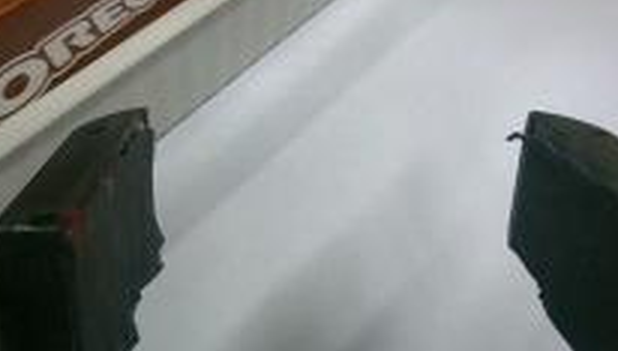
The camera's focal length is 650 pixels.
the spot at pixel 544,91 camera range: 17.9 cm
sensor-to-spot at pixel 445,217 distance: 15.4 cm
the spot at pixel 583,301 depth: 8.6 cm
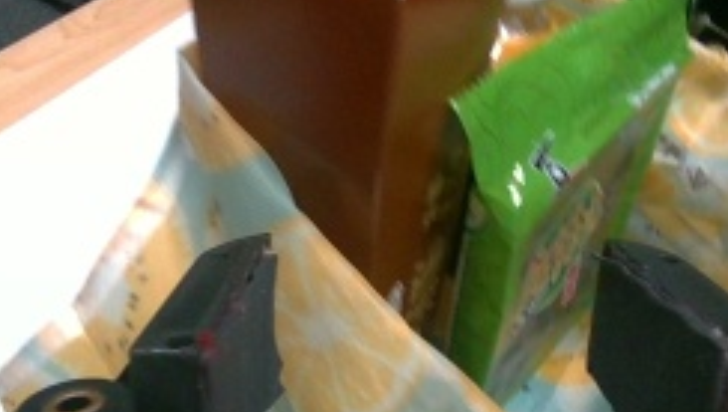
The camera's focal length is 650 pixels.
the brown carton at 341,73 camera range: 12.2 cm
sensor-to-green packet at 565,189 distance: 17.6 cm
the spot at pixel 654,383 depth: 8.0 cm
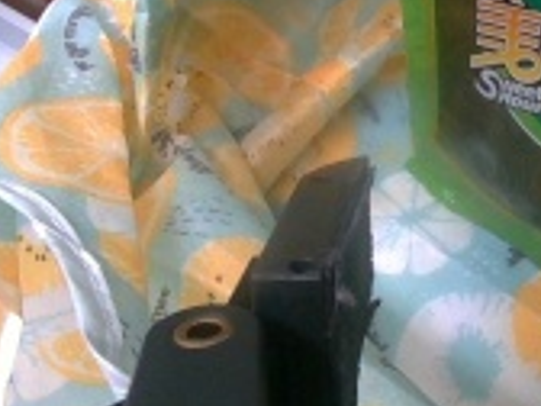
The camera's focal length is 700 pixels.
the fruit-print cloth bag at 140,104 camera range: 20.2 cm
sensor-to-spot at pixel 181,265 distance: 16.5 cm
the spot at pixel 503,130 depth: 17.6 cm
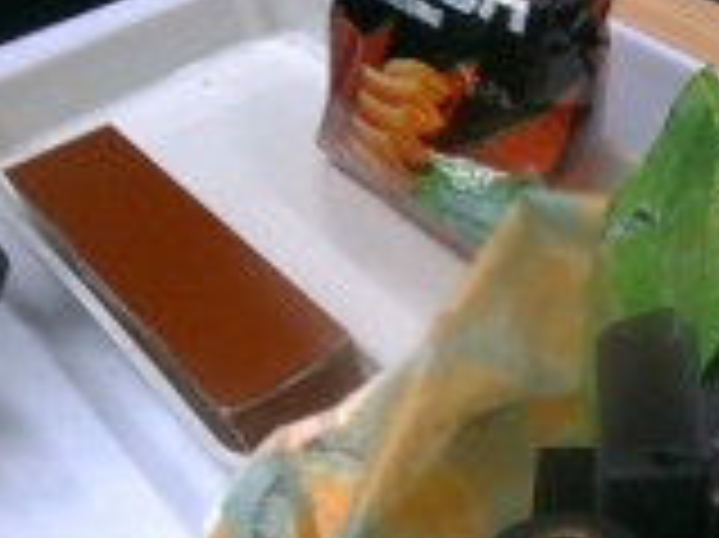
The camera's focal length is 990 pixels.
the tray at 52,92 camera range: 56.2 cm
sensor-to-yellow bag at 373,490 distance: 24.0 cm
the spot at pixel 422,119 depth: 38.6 cm
